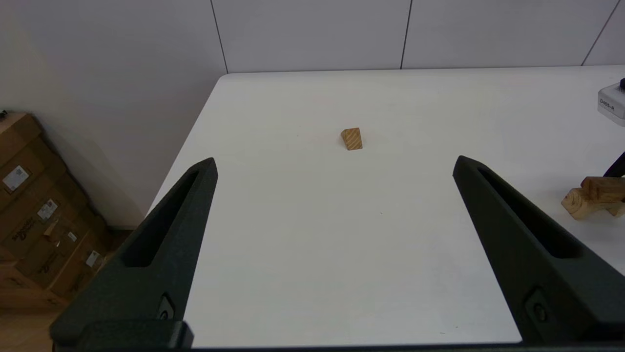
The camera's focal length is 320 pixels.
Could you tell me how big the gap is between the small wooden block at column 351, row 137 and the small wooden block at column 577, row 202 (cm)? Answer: About 28 cm
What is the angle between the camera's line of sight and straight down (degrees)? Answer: About 47 deg
